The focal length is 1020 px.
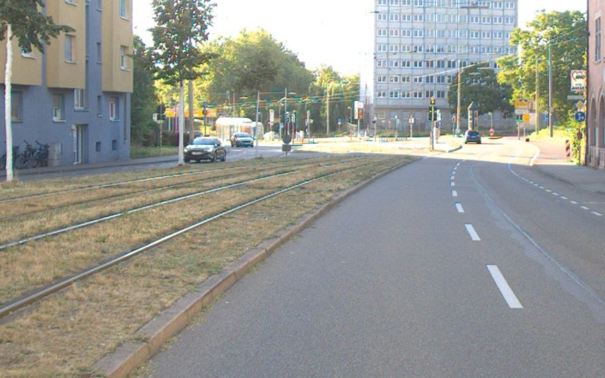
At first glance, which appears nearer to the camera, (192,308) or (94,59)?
(192,308)

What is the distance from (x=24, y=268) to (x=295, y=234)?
5.72m

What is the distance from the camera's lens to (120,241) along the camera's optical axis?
1267 cm

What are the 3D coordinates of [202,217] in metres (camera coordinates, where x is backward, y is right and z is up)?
(-16.28, -1.56, -0.42)

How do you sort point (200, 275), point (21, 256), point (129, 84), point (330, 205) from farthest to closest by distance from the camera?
point (129, 84), point (330, 205), point (21, 256), point (200, 275)

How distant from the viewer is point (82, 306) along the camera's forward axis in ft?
27.4

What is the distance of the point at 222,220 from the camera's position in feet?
52.4

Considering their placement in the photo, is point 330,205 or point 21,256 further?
point 330,205

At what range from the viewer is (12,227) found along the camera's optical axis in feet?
46.8

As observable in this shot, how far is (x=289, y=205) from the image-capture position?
19.3m

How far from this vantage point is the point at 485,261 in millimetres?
12299

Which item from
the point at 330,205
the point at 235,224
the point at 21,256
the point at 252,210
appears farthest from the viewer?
the point at 330,205

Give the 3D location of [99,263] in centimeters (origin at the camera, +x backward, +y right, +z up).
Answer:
(-1084, -211, -73)

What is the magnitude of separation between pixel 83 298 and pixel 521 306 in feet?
12.5

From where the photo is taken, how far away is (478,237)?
15.4 meters

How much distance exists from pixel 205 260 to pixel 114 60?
47.4 meters

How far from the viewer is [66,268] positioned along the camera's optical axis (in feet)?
33.6

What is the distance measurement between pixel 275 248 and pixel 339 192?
41.7 feet

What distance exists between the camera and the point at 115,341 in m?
6.95

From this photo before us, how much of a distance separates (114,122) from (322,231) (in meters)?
44.2

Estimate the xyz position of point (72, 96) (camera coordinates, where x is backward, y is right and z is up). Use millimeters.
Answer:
(-52809, -11710, 4535)

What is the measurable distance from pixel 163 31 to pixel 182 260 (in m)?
31.2

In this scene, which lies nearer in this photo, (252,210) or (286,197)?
(252,210)
